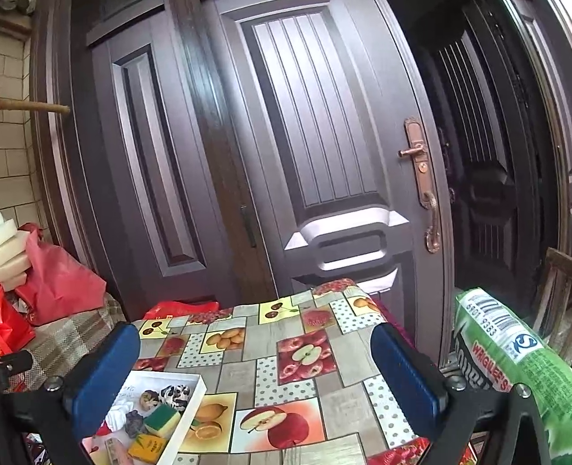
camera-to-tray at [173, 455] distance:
31 cm
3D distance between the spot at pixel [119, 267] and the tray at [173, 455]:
87 cm
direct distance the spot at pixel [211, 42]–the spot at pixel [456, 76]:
151 cm
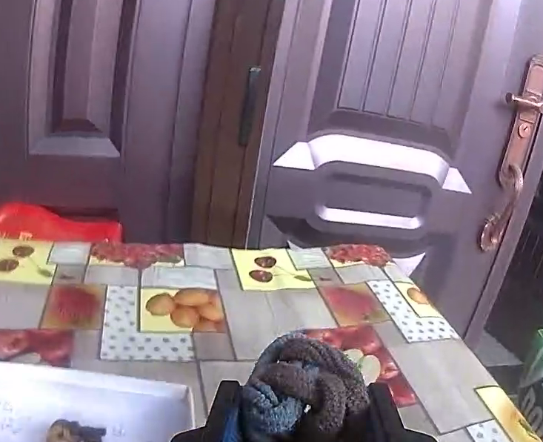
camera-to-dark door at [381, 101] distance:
98 cm
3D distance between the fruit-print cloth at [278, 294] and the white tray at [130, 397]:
32 cm
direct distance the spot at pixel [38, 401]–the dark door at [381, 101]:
88 cm
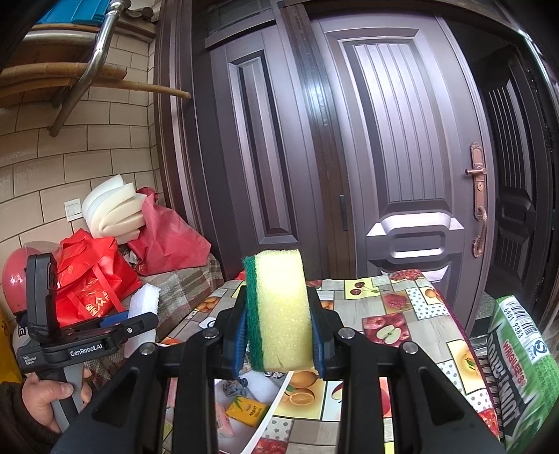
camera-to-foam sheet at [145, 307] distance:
20 cm
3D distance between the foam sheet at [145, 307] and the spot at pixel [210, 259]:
72 cm
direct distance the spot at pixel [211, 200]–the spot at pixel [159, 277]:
44 cm
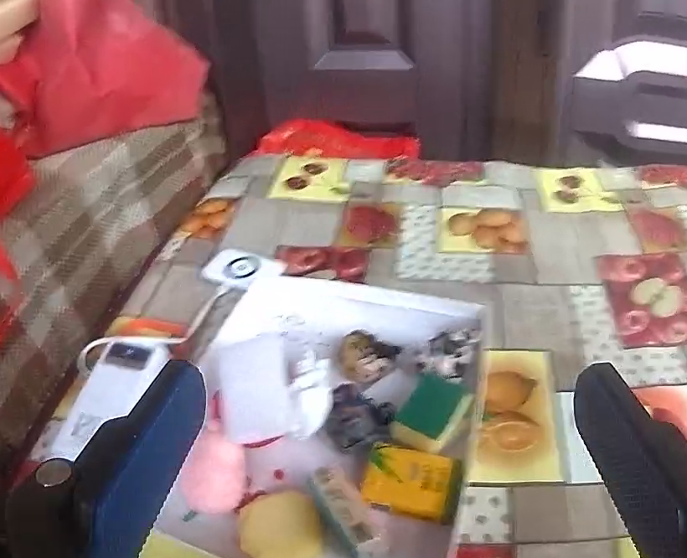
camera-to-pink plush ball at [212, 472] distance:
37 cm
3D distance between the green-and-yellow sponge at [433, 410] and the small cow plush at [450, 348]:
7 cm
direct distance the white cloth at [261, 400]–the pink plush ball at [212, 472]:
7 cm
